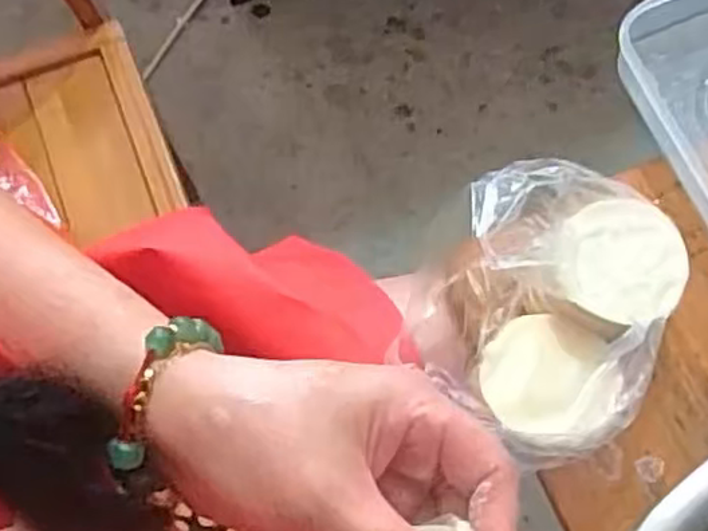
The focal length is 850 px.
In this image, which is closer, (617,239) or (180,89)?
(617,239)

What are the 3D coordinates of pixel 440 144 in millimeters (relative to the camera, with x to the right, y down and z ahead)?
(119, -167, 1167)

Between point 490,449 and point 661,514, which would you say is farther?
point 661,514

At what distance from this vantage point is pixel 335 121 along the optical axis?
47.17 inches

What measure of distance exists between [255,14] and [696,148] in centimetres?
85.9

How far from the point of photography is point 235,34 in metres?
1.259

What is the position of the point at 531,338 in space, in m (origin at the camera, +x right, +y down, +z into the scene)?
(0.102, 0.042, 0.483)

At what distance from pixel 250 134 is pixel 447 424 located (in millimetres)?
973

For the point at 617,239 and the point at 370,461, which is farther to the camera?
the point at 617,239

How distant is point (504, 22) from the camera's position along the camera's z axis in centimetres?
124.0

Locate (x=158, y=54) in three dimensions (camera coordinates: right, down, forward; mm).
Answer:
(-284, -308, 1262)

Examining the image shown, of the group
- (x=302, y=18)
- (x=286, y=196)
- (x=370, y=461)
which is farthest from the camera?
(x=302, y=18)

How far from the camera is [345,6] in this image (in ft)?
4.141

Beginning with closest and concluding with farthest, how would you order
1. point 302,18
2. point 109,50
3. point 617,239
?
point 617,239
point 109,50
point 302,18

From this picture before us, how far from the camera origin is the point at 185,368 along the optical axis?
0.945ft

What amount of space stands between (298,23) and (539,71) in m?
0.361

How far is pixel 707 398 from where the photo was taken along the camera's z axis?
491mm

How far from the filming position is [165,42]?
1260 mm

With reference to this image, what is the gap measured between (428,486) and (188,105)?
3.337 ft

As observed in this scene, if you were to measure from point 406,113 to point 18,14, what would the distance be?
59.6 centimetres

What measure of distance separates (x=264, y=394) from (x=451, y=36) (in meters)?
1.059

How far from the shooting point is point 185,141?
1200 millimetres

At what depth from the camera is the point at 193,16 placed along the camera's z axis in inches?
49.74
